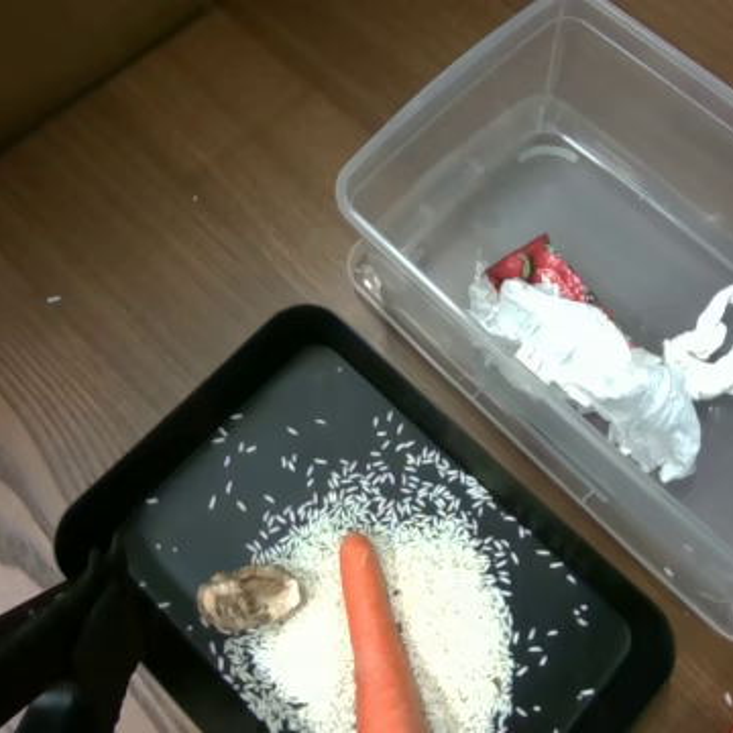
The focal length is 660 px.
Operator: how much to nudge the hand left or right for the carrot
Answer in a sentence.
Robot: Centering the tool tip on the carrot calls for a sideways translation of 36 mm left.
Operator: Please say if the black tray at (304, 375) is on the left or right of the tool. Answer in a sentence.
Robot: Relative to my fingers, the black tray is on my left.
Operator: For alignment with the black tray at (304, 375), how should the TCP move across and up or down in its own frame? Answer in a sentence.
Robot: The sideways and vertical offset from the gripper's axis to the black tray at (304, 375) is 88 mm left and 104 mm down.
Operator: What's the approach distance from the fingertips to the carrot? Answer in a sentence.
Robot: Counting only the direction the gripper points, the carrot is ahead of the jaw tips by 147 mm.
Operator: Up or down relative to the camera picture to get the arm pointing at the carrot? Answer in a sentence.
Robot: In the camera picture, the vertical way to aim at the carrot is down.
